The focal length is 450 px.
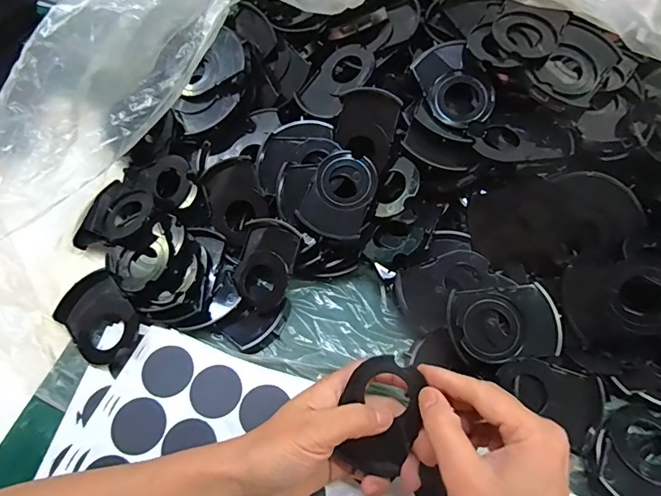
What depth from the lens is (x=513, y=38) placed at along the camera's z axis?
381 mm

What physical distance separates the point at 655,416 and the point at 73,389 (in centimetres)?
44.7

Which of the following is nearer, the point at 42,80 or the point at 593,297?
the point at 42,80

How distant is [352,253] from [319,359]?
96 millimetres

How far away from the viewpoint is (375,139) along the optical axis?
15.33 inches

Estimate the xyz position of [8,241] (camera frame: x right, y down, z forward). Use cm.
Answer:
(-24.7, -0.5, 33.5)

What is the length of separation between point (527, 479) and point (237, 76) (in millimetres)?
392

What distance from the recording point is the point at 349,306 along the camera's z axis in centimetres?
39.3

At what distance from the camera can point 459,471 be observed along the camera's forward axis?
25.3 centimetres

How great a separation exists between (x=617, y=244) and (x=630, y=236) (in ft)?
0.037

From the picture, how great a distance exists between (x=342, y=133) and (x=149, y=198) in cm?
18.4

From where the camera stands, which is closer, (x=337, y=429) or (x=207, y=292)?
(x=337, y=429)

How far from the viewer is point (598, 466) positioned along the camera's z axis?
324 mm

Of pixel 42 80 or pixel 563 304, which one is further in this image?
pixel 563 304

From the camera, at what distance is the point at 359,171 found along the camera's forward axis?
391mm

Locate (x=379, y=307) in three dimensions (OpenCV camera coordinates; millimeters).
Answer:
(42, 51, 393)

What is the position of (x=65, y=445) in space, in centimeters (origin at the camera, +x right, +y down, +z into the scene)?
(-19.6, 14.6, 32.4)

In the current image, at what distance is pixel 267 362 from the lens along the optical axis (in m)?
0.362

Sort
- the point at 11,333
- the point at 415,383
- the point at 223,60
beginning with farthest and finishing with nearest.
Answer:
the point at 223,60
the point at 11,333
the point at 415,383

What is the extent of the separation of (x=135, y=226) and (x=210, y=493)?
23.4 centimetres

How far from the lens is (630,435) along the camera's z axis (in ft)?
1.112

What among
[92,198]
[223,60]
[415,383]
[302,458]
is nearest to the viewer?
[302,458]

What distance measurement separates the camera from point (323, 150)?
1.314ft
